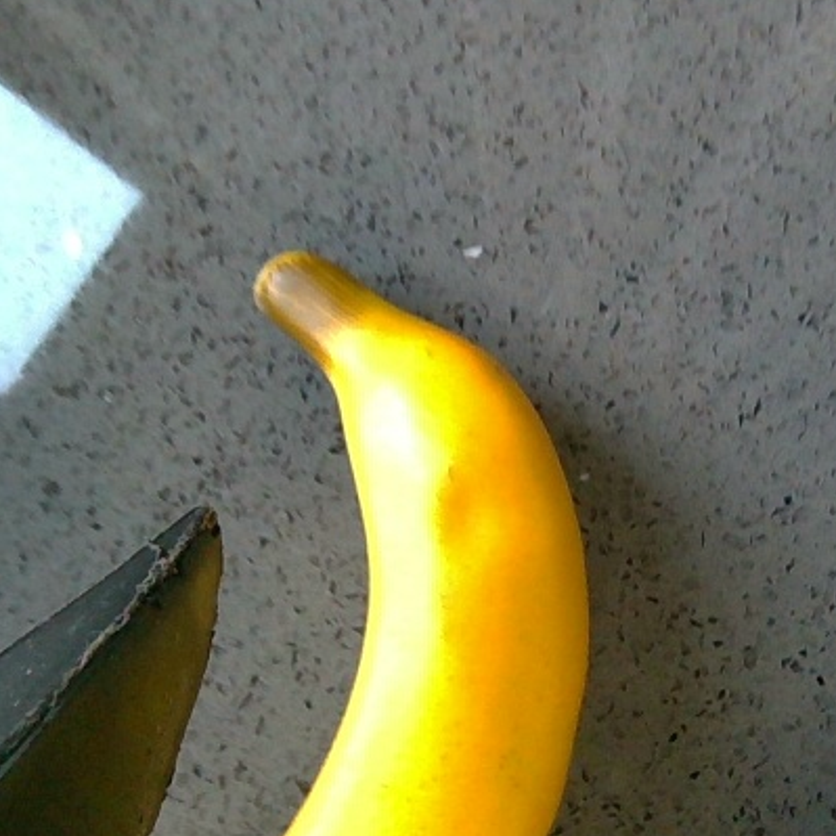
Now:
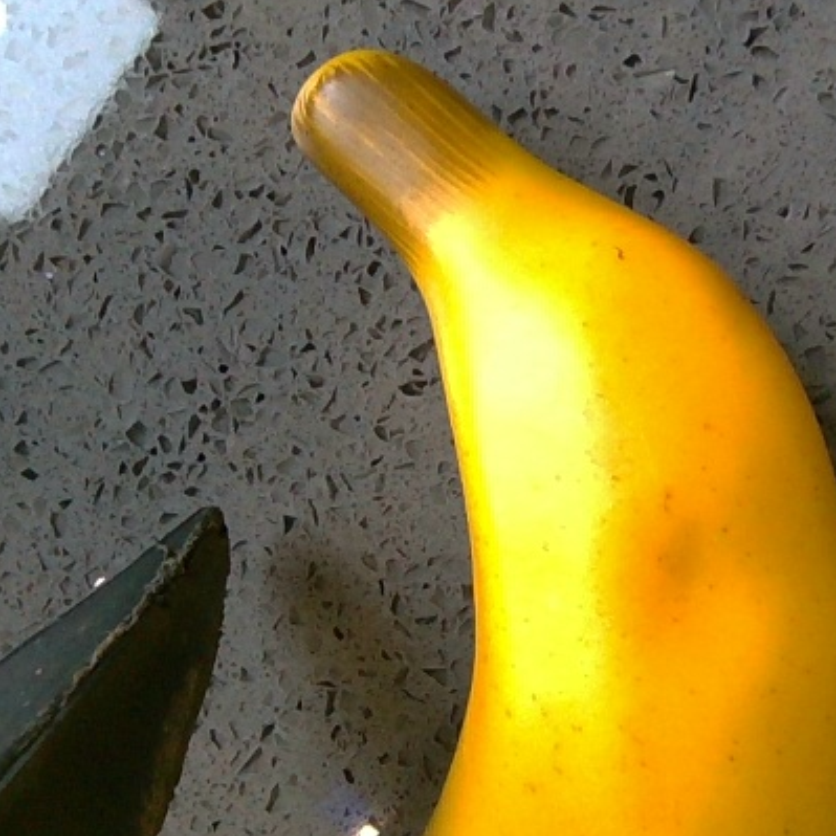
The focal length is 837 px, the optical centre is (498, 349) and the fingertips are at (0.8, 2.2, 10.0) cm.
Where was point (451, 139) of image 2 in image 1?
[342, 298]
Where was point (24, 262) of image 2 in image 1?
[90, 392]
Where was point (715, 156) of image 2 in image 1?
[510, 294]
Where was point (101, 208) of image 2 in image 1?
[139, 355]
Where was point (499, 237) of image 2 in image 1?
[368, 348]
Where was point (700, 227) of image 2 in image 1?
[505, 336]
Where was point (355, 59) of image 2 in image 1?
[288, 258]
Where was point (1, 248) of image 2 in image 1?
[75, 384]
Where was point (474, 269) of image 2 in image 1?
[355, 367]
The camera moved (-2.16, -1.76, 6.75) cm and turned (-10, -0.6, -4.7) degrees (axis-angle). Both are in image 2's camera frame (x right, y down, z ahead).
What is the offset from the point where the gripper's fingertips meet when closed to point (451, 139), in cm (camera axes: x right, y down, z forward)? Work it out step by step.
Same point in image 1: (342, 298)
Lens distortion: small
Without the rotation = (342, 298) rotated by (10, 0.6, 4.7) degrees = (358, 136)
Disparity in x = 358 - 451 = -93 px
Pixels from centre = 358 - 498 = -140 px
Depth = (focal length · move right - pixels from centre · move ahead) / disparity = (837 · (-2.16) - (-140) · 6.75) / (-93) = (-1807.92 - (-945)) / (-93) = -862.92 / (-93) = 9.3 cm
Right of the camera = (x - centre x) · depth / focal length = (451 - 498) · 9.3 / 837 = -0.5 cm
Down from the camera = (y - centre y) · depth / focal length = (139 - 349) · 9.3 / 837 = -2.3 cm
Offset = (right, down, depth) - fingertips = (-0.5, -2.3, 9.3) - (0.8, 2.2, 10.0) = (-1.3, -4.5, -0.7) cm
Between the fingers? no
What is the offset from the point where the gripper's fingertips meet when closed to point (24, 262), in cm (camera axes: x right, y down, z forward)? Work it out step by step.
Same point in image 1: (90, 392)
Lens distortion: small
Without the rotation = (90, 392) rotated by (10, 0.6, 4.7) degrees = (101, 212)
Disparity in x = 101 - 24 = 77 px
Pixels from centre = 101 - 498 = -397 px
Depth = (focal length · move right - pixels from centre · move ahead) / disparity = (837 · (-2.16) - (-397) · 6.75) / 77 = (-1807.92 - (-2679.75)) / 77 = 871.83 / 77 = 11.3 cm
Right of the camera = (x - centre x) · depth / focal length = (24 - 498) · 11.3 / 837 = -6.4 cm
Down from the camera = (y - centre y) · depth / focal length = (262 - 349) · 11.3 / 837 = -1.2 cm
Offset = (right, down, depth) - fingertips = (-6.4, -1.2, 11.3) - (0.8, 2.2, 10.0) = (-7.2, -3.4, 1.3) cm
Between the fingers? no
